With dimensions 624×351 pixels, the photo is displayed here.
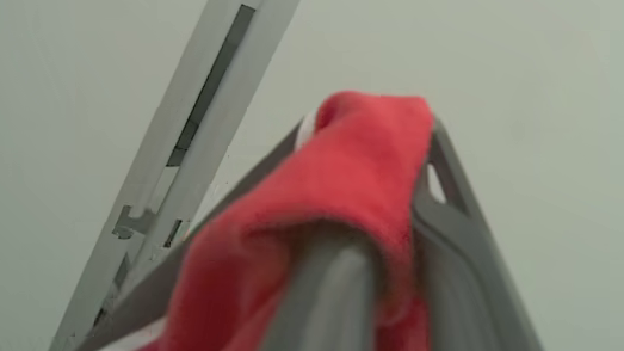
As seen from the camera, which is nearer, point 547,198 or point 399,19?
point 399,19

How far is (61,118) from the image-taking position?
23.84 inches

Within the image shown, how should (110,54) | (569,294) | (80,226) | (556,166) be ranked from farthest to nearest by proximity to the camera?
(569,294) → (556,166) → (80,226) → (110,54)

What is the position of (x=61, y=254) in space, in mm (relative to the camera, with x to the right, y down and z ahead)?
(-260, 80, 667)

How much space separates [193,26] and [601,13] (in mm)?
550

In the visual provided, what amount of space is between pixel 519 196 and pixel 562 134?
0.110 metres

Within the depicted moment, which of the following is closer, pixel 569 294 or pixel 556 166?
pixel 556 166

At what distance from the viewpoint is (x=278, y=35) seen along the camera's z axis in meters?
0.634

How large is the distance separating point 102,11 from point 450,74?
40.6 centimetres

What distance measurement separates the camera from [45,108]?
23.50 inches

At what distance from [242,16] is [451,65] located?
26.8 centimetres

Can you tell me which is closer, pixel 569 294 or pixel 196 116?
pixel 196 116

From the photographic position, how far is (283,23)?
0.630m

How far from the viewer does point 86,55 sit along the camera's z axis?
1.925 feet

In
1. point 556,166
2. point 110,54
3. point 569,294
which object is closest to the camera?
point 110,54

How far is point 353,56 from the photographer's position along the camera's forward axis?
0.670 metres

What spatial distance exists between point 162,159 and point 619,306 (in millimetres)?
828

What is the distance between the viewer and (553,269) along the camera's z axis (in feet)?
3.036

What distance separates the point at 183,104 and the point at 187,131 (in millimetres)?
34

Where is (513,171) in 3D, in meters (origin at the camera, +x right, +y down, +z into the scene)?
(0.286, -0.004, 0.817)

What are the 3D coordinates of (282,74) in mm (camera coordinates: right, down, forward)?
(-33, -112, 655)

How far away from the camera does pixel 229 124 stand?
26.10 inches

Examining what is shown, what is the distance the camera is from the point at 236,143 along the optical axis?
674mm
